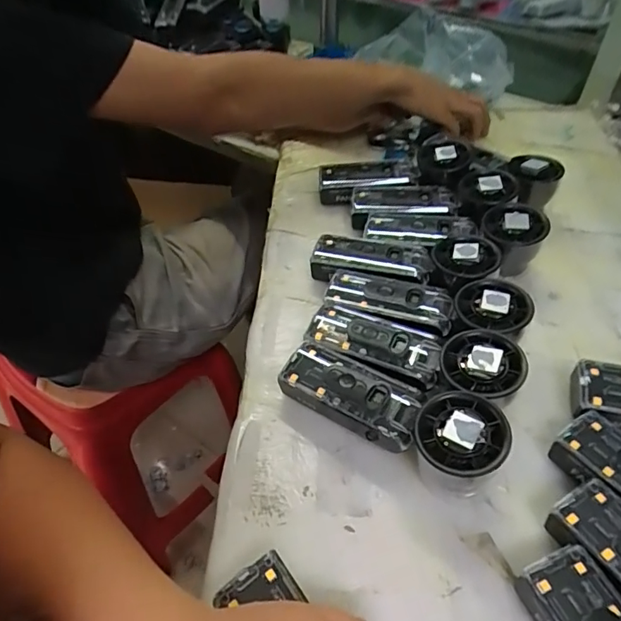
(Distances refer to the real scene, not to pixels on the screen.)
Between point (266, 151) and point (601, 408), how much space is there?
56.0 centimetres

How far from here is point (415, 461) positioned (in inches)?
13.99

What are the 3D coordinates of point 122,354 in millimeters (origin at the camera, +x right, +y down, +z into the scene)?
(-258, 60, 676)

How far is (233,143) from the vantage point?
74.8cm

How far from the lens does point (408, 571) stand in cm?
31.2

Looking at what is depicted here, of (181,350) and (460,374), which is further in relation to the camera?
(181,350)

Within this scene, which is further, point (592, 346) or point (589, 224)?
point (589, 224)

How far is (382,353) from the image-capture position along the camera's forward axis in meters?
0.384

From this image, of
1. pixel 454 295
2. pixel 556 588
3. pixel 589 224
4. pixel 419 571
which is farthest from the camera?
pixel 589 224

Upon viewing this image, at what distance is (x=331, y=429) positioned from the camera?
37.4 cm

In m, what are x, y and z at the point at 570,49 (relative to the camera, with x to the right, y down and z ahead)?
(0.643, -0.646, 1.219)

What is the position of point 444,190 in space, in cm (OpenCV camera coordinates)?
(14.4, -12.9, 52.7)

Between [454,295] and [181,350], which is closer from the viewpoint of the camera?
[454,295]

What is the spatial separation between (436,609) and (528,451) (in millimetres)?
134

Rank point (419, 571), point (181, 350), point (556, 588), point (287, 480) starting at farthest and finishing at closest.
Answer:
point (181, 350) > point (287, 480) > point (419, 571) > point (556, 588)

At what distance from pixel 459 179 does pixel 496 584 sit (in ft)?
1.246

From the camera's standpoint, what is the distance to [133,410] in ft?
2.530

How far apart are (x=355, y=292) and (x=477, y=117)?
35.3 cm

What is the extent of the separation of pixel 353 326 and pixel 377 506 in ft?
0.447

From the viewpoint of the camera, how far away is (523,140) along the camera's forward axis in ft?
2.219

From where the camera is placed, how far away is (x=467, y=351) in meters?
0.365

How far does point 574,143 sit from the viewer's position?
0.670 metres

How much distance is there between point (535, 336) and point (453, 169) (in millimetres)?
202
